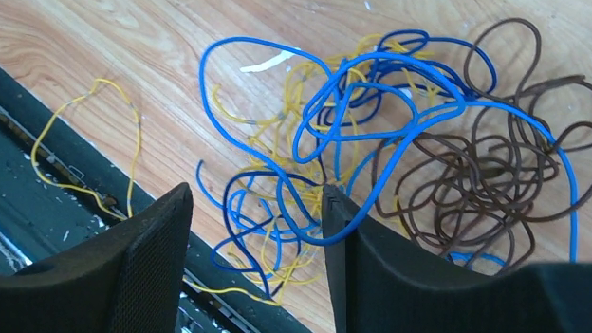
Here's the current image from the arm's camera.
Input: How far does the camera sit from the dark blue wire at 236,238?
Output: 0.238 m
